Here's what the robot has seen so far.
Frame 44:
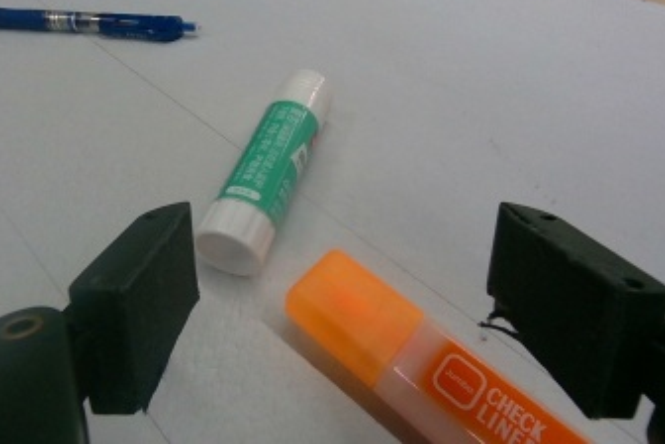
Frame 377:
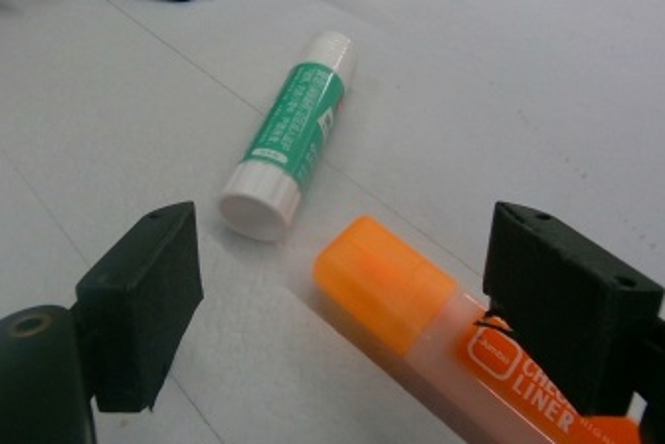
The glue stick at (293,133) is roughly 2.3 centimetres across.
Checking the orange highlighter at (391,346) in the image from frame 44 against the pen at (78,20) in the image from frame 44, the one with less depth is the orange highlighter.
